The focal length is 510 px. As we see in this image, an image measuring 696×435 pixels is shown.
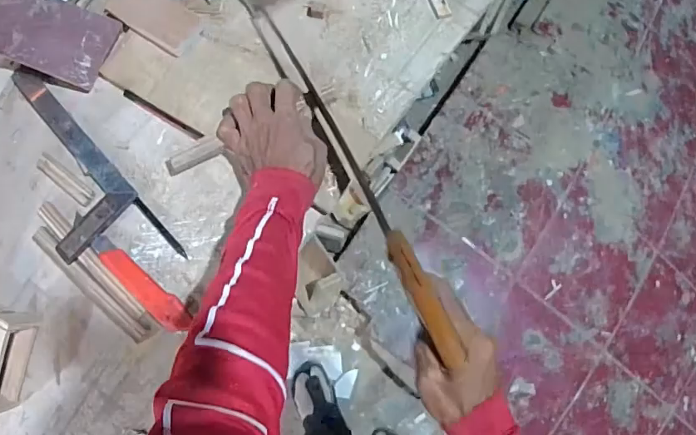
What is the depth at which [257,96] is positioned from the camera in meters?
0.51

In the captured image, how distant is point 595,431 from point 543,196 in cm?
60.5

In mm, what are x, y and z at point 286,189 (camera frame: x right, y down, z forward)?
(-56, -26, 473)

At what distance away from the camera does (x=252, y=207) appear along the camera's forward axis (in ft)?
1.51

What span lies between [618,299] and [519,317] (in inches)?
11.13

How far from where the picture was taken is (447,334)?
0.42m

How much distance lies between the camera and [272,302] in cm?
40.8

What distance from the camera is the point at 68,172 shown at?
0.54 meters

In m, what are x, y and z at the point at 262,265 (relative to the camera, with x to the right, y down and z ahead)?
(-0.071, 0.040, 0.424)

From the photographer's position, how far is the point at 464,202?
1183mm

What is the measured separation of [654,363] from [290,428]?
3.177ft

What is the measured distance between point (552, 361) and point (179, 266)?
0.94 m

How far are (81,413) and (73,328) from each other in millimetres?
103

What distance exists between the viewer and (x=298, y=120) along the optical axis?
50.5cm

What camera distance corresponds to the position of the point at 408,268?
0.45m

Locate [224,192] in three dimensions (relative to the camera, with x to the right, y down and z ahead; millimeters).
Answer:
(-135, -29, 552)

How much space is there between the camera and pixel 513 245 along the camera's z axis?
1.17 meters
